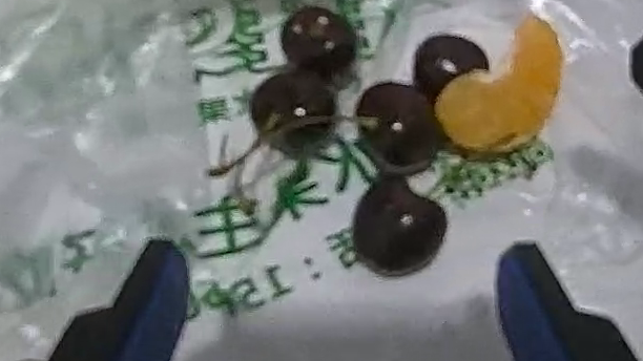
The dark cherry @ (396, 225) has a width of 2.6 cm.
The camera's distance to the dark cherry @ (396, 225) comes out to 17.2 cm.
